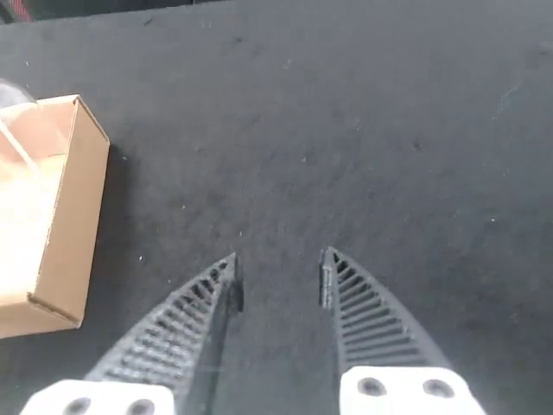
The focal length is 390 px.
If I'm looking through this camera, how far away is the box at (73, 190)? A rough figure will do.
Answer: 25 cm
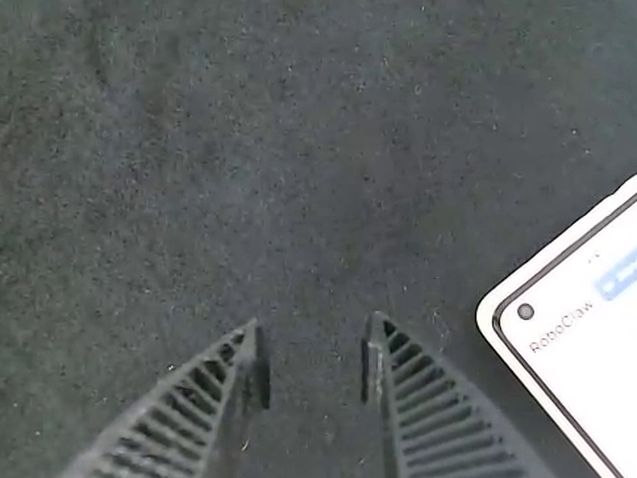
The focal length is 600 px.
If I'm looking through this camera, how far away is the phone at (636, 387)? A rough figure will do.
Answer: 17 cm
